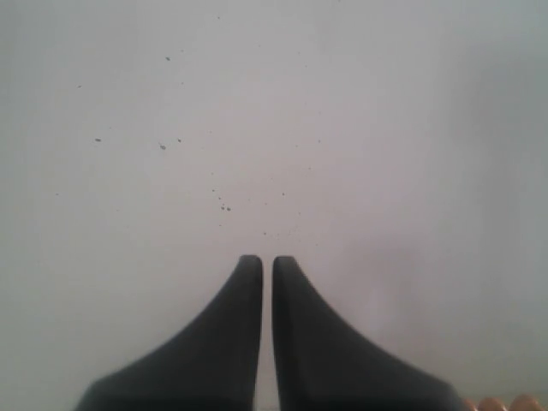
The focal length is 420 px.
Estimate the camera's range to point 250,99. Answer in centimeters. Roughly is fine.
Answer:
66 centimeters
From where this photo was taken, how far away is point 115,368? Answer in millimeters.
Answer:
233 millimeters
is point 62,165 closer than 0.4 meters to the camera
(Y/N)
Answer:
N
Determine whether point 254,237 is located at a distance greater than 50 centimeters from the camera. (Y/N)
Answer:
Y
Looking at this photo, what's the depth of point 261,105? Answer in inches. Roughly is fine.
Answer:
26 inches
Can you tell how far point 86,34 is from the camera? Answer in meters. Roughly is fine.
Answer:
0.62 meters
